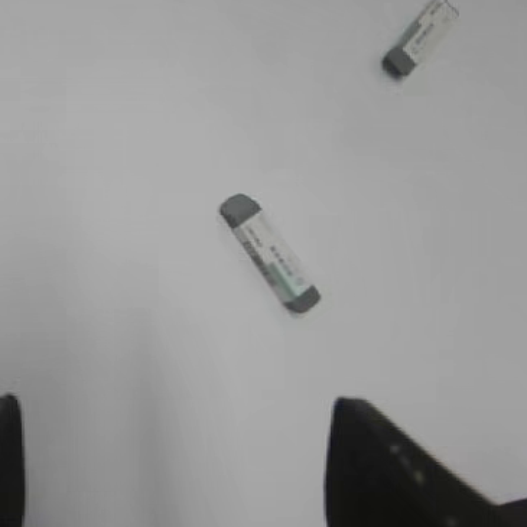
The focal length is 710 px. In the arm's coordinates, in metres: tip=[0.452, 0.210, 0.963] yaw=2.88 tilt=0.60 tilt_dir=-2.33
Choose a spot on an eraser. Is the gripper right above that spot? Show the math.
Eraser: pixel (272, 256)
Spot straight below the gripper: (26, 408)
Gap right in the image ≈ 0.113 m
Gap up in the image ≈ 0.070 m
Image right, in the arm's axes = (cos(yaw), sin(yaw)) = (cos(2.88), sin(2.88)) = (-0.966, 0.259)
Image up, in the arm's axes = (-sin(yaw), cos(yaw)) = (-0.259, -0.966)
Move = gap right × image right + gap up × image up = 0.113 × (-0.966, 0.259) + 0.070 × (-0.259, -0.966) = (-0.127, -0.038) m
New position = tip + move = (0.452, 0.210) + (-0.127, -0.038) = (0.325, 0.172) m
Length of the move = √((-0.127)² + (-0.038)²) = 0.133 m
Lined up (within 0.02 m)? 0.133 ≥ 0.02, so no
